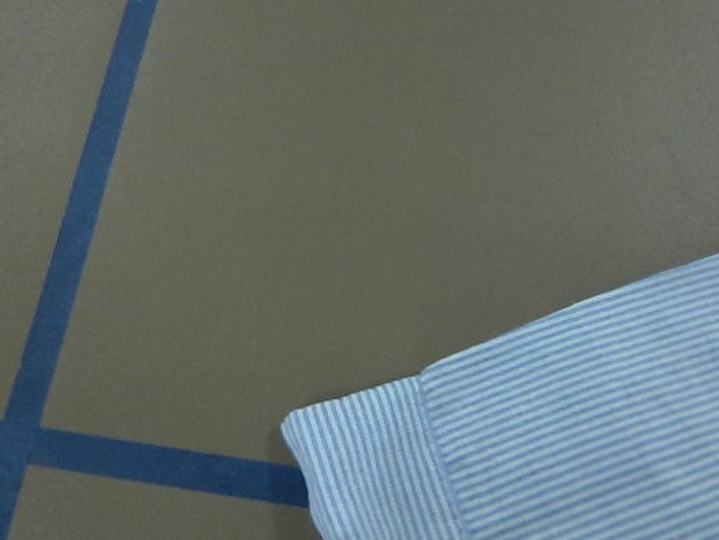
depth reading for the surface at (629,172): 21.1cm
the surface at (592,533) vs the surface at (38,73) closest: the surface at (592,533)
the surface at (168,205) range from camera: 19.6cm
